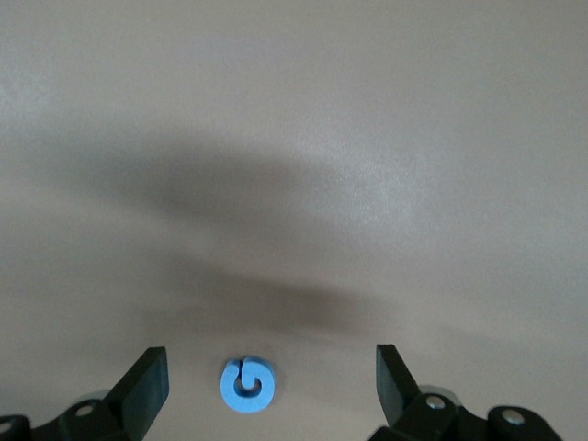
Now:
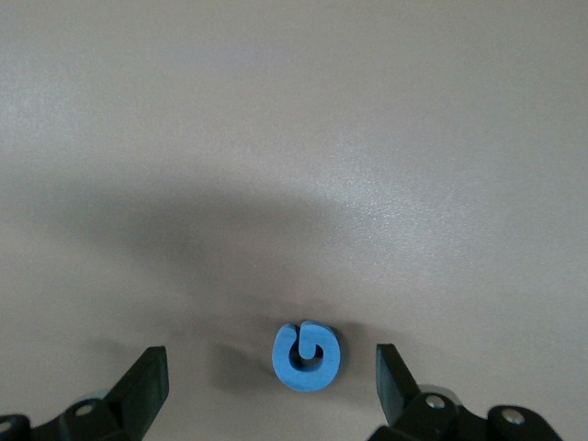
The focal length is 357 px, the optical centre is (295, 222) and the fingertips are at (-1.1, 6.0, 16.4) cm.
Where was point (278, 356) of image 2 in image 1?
[225, 385]
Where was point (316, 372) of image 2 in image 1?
[255, 398]
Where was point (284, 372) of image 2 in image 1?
[229, 398]
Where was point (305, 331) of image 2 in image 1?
[246, 367]
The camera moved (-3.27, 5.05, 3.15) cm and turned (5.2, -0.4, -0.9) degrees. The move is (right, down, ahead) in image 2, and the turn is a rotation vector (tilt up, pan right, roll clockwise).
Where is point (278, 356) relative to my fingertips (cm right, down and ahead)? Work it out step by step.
Match in image 1: (225, 385)
Lens distortion: small
With the camera's turn undone = (225, 385) rotated by (-5.2, 0.4, 0.9) degrees = (221, 425)
Shift in y = 425 - 356 = 69 px
Pixels from centre = 425 - 222 = 203 px
Depth = (focal length * move down - pixels from centre * move ahead) / shift = (357 * 5.05 - 203 * 3.15) / 69 = (1802.85 - 639.45) / 69 = 1163.4 / 69 = 16.9 cm
Right of the camera = (x - centre x) * depth / focal length = (278 - 295) * 16.9 / 357 = -0.8 cm
Down from the camera = (y - centre y) * depth / focal length = (356 - 222) * 16.9 / 357 = 6.3 cm
From the fingertips = (right, down, depth) - fingertips = (-0.8, 6.3, 16.9) - (-1.1, 6.0, 16.4) = (0.3, 0.3, 0.5) cm
If I closed now, would that point be between the fingertips? yes
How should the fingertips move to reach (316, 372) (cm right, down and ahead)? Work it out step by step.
Match in image 1: (255, 398)
Lens distortion: small
With the camera's turn undone = (255, 398) rotated by (-5.2, 0.4, 0.9) degrees = (252, 439)
Shift in y = 439 - 372 = 67 px
Pixels from centre = 439 - 222 = 217 px
Depth = (focal length * move down - pixels from centre * move ahead) / shift = (357 * 5.05 - 217 * 3.15) / 67 = (1802.85 - 683.55) / 67 = 1119.3 / 67 = 16.7 cm
Right of the camera = (x - centre x) * depth / focal length = (316 - 295) * 16.7 / 357 = 1.0 cm
Down from the camera = (y - centre y) * depth / focal length = (372 - 222) * 16.7 / 357 = 7.0 cm
From the fingertips = (right, down, depth) - fingertips = (1.0, 7.0, 16.7) - (-1.1, 6.0, 16.4) = (2.1, 1.0, 0.3) cm
If I closed now, would that point be between the fingertips? maybe
